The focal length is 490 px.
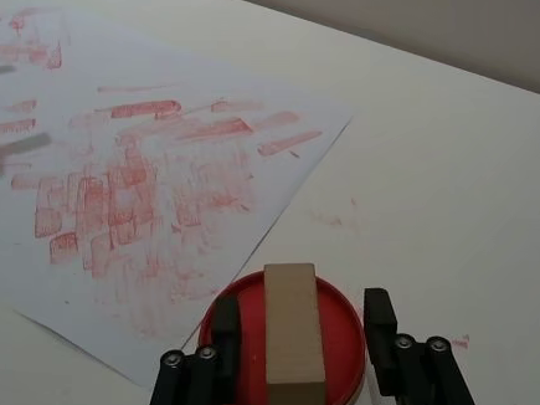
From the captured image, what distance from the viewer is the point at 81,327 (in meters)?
0.202

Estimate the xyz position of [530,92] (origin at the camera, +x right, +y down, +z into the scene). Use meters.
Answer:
(0.180, -0.076, 0.325)

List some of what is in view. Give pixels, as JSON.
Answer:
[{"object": "stamp", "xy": [294, 319]}]

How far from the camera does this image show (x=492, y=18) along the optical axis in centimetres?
33.3

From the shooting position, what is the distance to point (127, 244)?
0.232m

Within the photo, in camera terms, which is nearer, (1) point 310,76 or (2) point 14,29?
(1) point 310,76

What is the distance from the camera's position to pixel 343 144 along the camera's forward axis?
11.20 inches

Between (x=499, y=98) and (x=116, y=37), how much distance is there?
0.905 ft

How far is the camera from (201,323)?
0.191 m

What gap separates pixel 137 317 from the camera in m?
0.205

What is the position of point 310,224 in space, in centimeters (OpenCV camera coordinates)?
(2.1, 1.1, 24.4)

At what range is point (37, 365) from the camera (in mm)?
191

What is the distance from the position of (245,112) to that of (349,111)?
66 millimetres

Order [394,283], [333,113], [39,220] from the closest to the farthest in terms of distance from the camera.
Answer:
1. [394,283]
2. [39,220]
3. [333,113]

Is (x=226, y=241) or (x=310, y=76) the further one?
(x=310, y=76)

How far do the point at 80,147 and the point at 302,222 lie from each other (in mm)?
133

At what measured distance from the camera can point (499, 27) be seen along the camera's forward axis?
33.4cm

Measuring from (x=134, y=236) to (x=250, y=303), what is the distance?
0.250 feet
